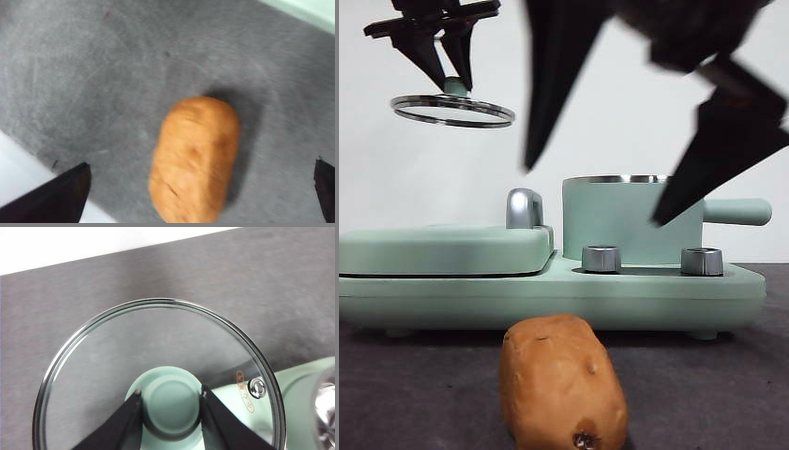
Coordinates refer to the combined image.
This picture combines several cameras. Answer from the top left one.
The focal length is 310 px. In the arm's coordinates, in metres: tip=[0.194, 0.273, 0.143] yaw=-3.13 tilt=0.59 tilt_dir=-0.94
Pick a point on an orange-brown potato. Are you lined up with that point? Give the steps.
Orange-brown potato: pixel (195, 162)
Where the gripper would land: (259, 152)
Error right in the image ≈ -0.030 m
Error up in the image ≈ -0.004 m
Image right, in the arm's axes = (cos(yaw), sin(yaw)) = (cos(-3.13), sin(-3.13)) = (-1.000, -0.012)
Image up, in the arm's axes = (-sin(yaw), cos(yaw)) = (0.012, -1.000)
Move = error right · image right + error up · image up = -0.030 · (-1.000, -0.012) + (-0.004) · (0.012, -1.000) = (0.030, 0.004) m
New position = tip + move = (0.194, 0.273) + (0.030, 0.004) = (0.224, 0.277) m
Distance to move = √(0.030² + 0.004²) = 0.030 m
Lined up (within 0.02 m)? 0.030 ≥ 0.02, so no
